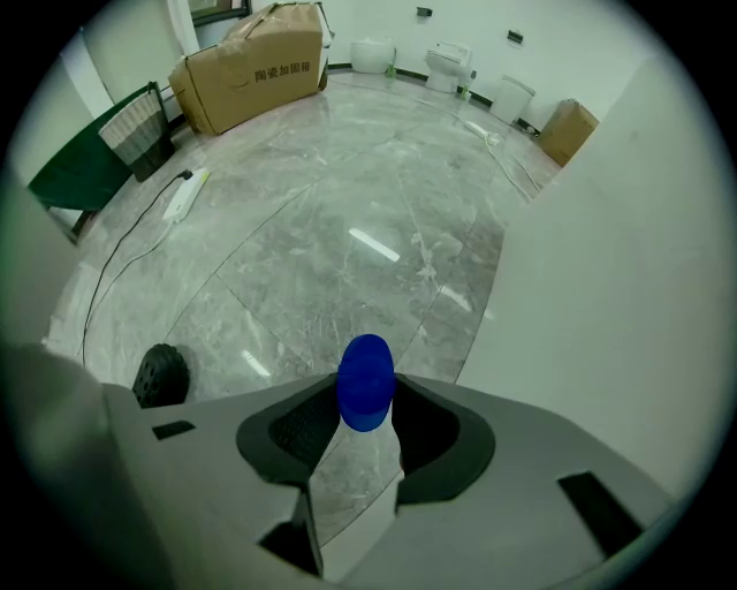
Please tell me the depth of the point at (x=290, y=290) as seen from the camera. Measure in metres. roughly 0.304 metres
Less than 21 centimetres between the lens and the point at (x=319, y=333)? no
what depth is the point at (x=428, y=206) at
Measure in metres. roughly 0.406 metres
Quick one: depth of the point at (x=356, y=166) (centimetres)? roughly 43.9 centimetres
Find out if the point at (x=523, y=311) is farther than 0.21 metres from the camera yes
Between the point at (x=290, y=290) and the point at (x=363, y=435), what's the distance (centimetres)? roughly 27.8 centimetres
